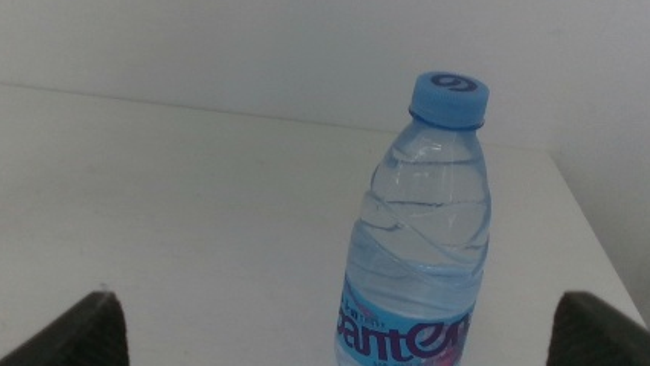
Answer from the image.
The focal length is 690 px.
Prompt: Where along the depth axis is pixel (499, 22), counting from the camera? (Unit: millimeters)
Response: Close to 604 millimeters.

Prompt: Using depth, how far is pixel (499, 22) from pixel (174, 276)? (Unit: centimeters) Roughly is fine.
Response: 36 centimeters or so.

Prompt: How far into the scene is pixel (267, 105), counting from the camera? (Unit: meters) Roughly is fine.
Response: Around 0.66 meters.

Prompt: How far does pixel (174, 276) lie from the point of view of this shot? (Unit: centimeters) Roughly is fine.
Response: That's 42 centimeters.

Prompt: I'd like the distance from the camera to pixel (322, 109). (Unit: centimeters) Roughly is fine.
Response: Estimated at 65 centimeters.

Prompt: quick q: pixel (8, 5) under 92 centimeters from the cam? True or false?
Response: True

